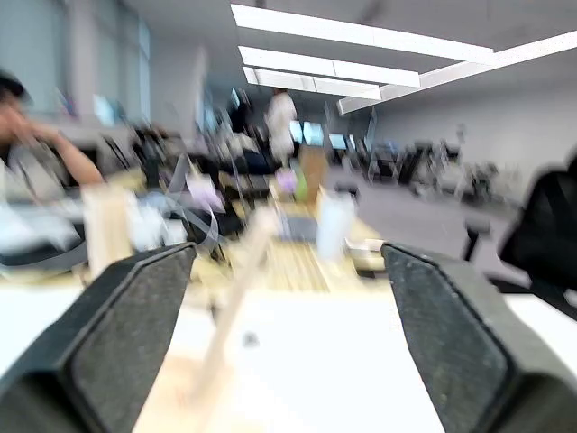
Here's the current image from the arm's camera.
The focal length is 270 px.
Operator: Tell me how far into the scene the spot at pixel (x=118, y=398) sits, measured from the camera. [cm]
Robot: Approximately 6.3 cm.
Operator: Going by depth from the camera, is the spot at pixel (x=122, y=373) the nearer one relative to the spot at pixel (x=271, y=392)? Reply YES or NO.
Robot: YES.
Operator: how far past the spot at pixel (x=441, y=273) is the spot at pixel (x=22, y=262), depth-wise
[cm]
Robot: Around 45.7 cm deeper.
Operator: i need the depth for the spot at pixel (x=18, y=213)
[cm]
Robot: It's about 58.6 cm away.
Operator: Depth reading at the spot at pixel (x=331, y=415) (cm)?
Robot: 32.0 cm.
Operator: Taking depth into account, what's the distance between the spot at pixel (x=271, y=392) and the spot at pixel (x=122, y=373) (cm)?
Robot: Looks like 32.2 cm.
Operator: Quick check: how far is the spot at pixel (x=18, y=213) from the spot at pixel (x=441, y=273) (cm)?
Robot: It comes to 81.1 cm.
